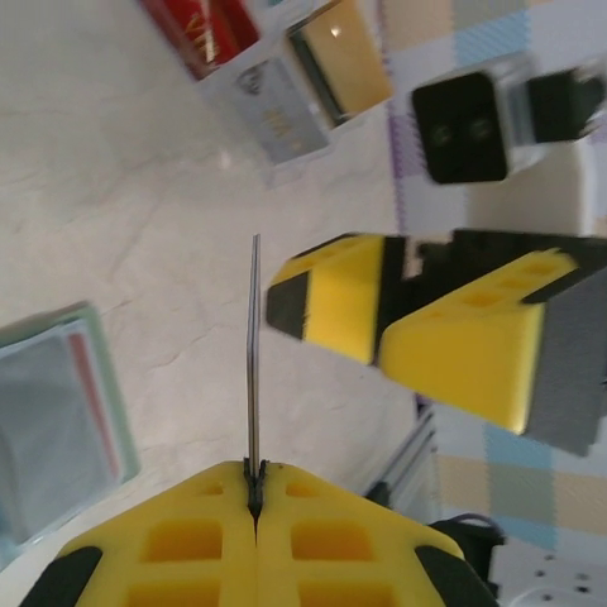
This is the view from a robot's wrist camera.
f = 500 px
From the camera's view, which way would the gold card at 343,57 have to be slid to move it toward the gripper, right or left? left
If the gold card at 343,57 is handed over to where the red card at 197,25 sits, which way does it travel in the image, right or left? left
